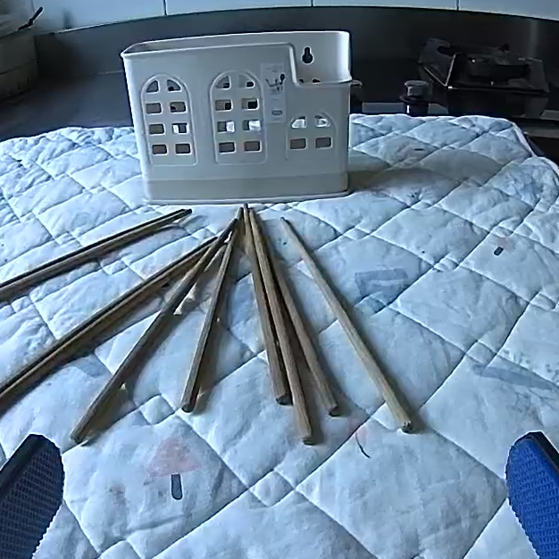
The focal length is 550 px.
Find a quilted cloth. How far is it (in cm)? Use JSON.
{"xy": [462, 304], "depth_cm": 35.2}
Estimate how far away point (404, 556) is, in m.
0.209
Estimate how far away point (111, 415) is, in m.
0.284
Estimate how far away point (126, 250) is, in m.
0.431
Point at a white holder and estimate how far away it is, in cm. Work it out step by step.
Location: (238, 125)
Edge pixels: (137, 126), (348, 112)
Size in pixels = √((348 − 137)² + (126 − 112)²) = 211 px
Real size ≈ 18.4 cm
Distance = focal length × real size ÷ size in pixels = 550 × 18.4 ÷ 211 = 48.0 cm
